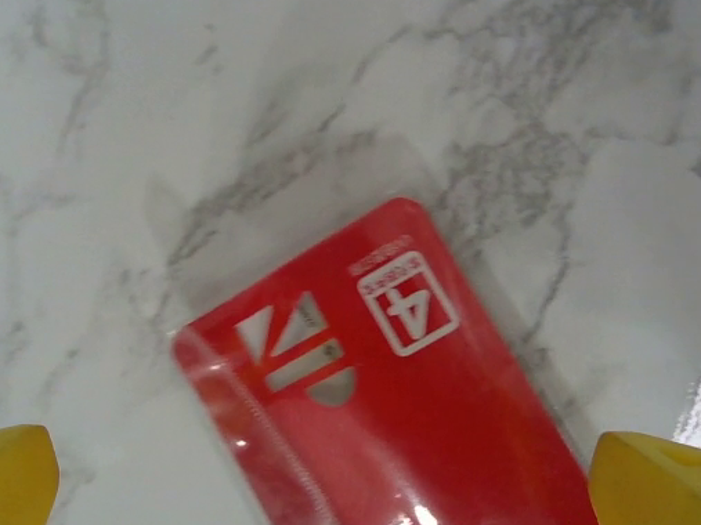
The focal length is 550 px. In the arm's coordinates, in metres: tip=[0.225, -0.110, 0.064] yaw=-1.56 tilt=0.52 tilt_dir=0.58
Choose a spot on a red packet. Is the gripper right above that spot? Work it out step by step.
Red packet: at (386, 430)
Going straight down, the gripper lands at: (379, 391)
Offset right in the picture ≈ 0.002 m
Offset up in the picture ≈ -0.010 m
Picture right, in the arm's axes = (cos(yaw), sin(yaw)) = (cos(-1.56), sin(-1.56)) = (0.011, -1.000)
Picture up, in the arm's axes = (-sin(yaw), cos(yaw)) = (1.000, 0.011)
Move = offset right × picture right + offset up × picture up = 0.002 × (0.011, -1.000) + (-0.010) × (1.000, 0.011) = (-0.010, -0.002) m
Target = tip + move = (0.225, -0.110) + (-0.010, -0.002) = (0.215, -0.112) m
Length of the move = √((-0.010)² + (-0.002)²) = 0.010 m
Lined up (within 0.02 m)? 0.010 < 0.02, so yes
